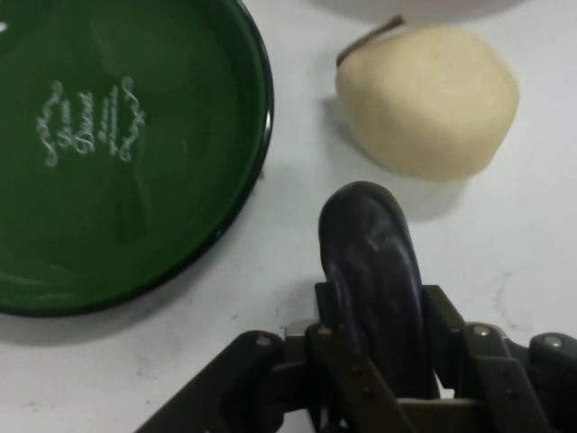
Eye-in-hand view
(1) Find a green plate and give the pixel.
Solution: (126, 153)
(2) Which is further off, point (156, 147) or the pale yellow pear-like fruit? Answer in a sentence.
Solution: When point (156, 147) and the pale yellow pear-like fruit are compared by camera distance, the farther is point (156, 147).
